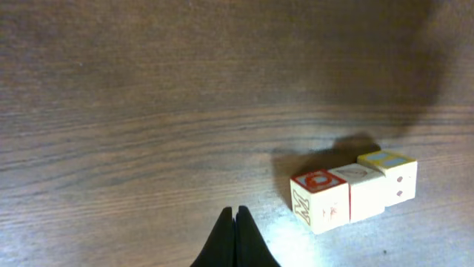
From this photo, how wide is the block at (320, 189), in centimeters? around 4.0 centimeters
